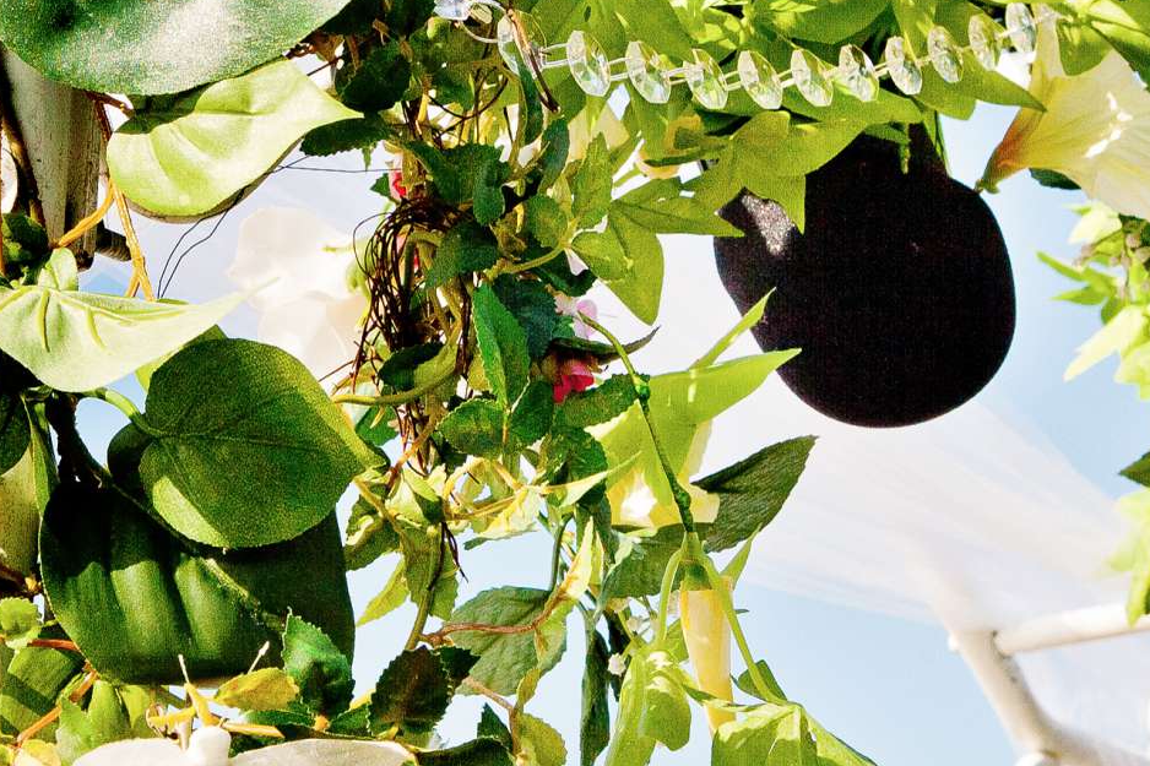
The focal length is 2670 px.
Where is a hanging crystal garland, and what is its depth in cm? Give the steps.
Position in the image: (792, 72)
Edge pixels: (521, 61), (1034, 43)
Size in the image = √((1034 − 521)² + (61 − 43)²) = 513 px
Real size ≈ 17.6 cm
Depth = focal length × real size ÷ size in the image = 2670 × 17.6 ÷ 513 = 91.6 cm
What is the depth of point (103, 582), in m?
0.731
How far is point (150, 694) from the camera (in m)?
0.743
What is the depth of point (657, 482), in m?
0.865
